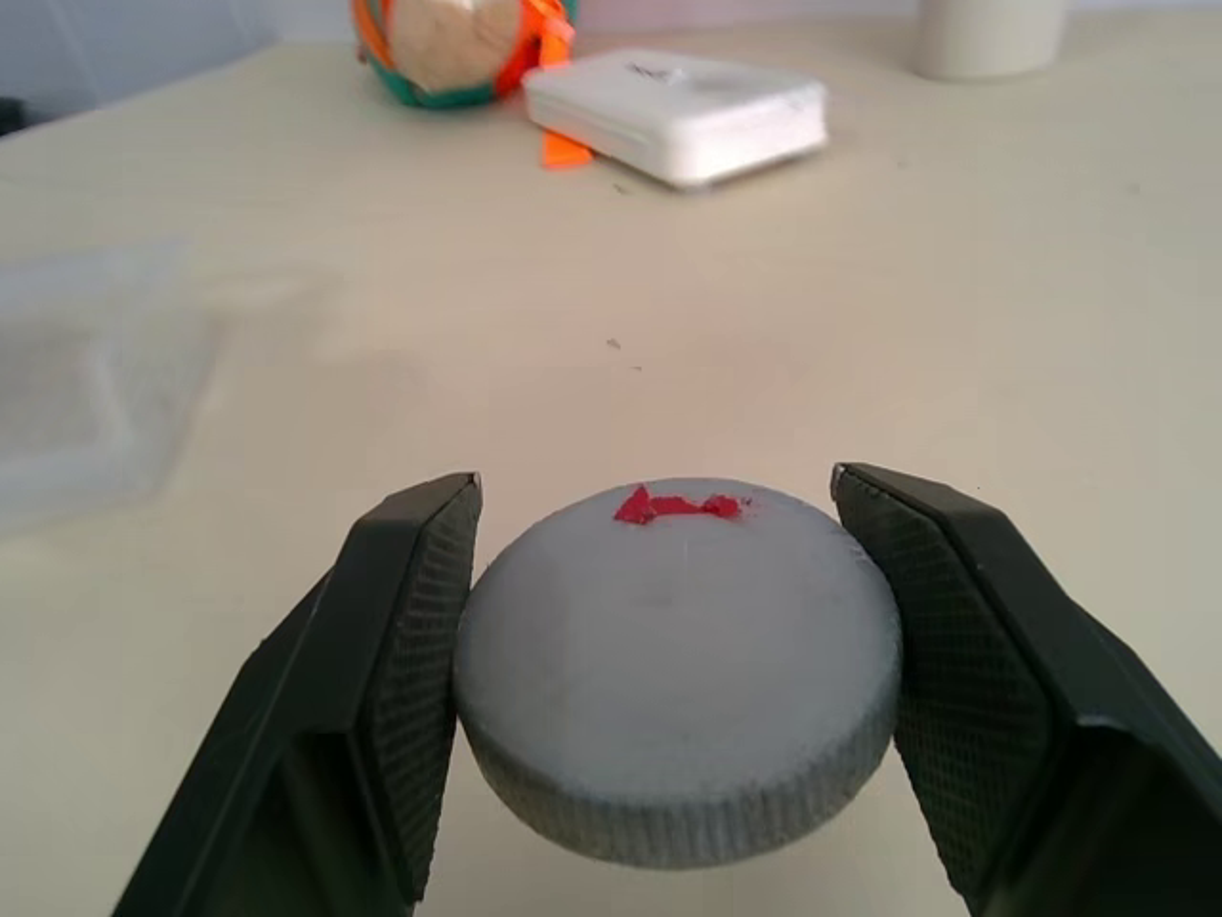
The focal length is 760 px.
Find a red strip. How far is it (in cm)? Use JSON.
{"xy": [642, 507], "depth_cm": 9.1}
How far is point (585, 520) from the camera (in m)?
0.091
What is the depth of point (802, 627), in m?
0.074
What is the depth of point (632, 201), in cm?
36.4
